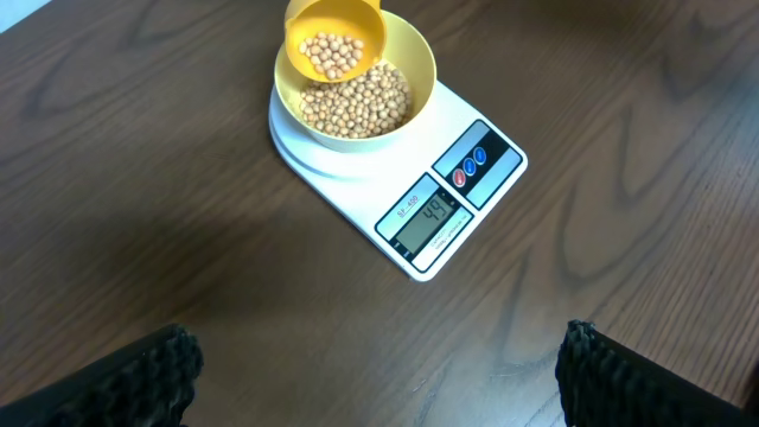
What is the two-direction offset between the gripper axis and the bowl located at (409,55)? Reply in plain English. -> 23 millimetres right and 51 millimetres up, roughly.
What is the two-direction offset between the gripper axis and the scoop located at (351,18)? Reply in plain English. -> 21 millimetres left and 77 millimetres up, roughly.
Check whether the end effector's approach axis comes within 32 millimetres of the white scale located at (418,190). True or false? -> False
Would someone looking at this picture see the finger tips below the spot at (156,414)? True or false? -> False.
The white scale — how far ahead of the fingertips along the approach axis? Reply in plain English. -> 226 millimetres more.
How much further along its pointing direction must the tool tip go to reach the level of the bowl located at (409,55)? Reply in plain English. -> About 265 millimetres, forward only.
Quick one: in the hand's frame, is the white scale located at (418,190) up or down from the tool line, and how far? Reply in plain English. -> Move the gripper 51 millimetres down.
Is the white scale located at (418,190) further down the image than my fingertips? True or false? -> False.
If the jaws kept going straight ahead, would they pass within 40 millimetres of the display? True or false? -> False
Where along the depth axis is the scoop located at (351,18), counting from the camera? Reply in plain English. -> It's roughly 268 millimetres from the lens.
